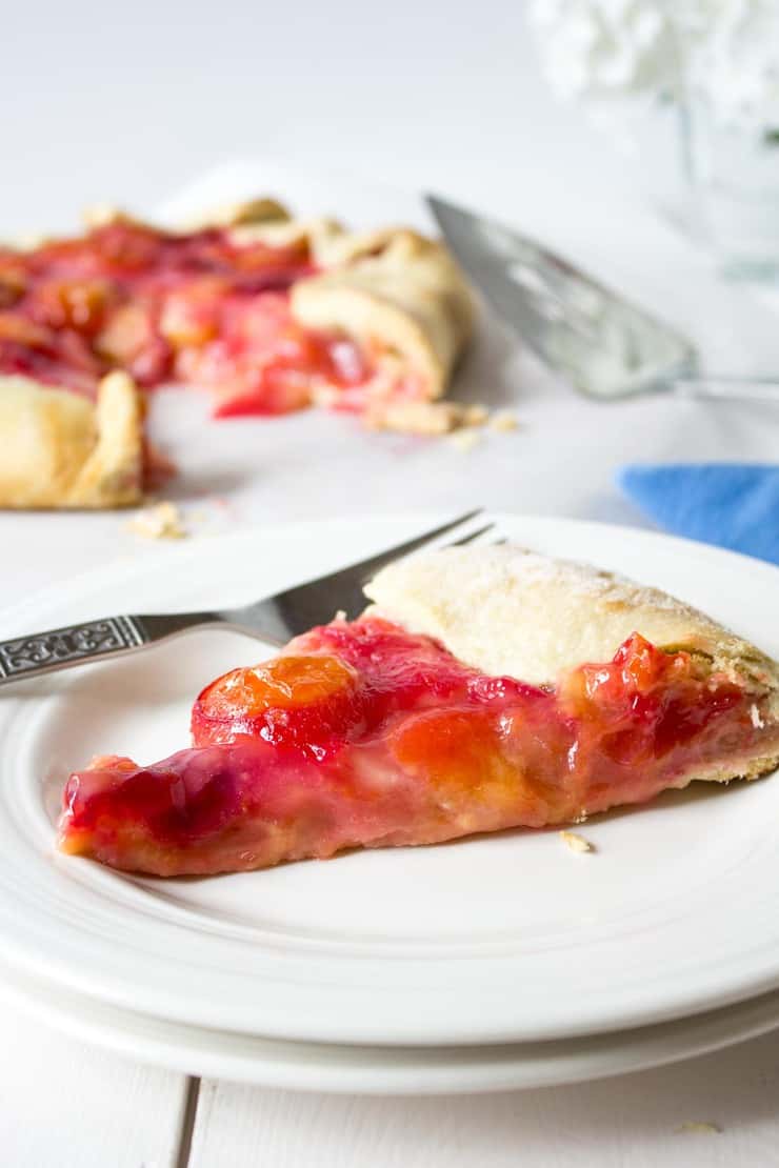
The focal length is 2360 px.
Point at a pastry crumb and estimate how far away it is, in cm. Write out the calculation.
Position in the image: (426, 417)
Endpoints: (365, 417), (488, 417)
Size in the image = 488 - 365 = 123 px
True size ≈ 4.5 cm
Distance = focal length * true size / size in the image = 2360 * 4.5 / 123 = 86.3 cm
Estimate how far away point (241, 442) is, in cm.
85.9
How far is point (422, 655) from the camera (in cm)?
60.5
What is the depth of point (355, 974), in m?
0.520
